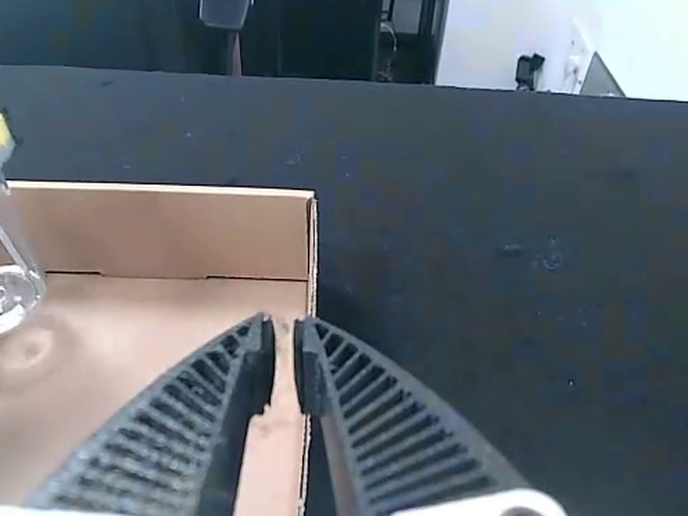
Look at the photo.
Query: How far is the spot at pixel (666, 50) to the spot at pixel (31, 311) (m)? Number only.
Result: 1.044
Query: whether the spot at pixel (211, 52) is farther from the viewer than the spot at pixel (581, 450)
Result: Yes
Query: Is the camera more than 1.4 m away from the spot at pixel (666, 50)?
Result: No
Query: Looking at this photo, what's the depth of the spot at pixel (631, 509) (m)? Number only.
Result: 0.227
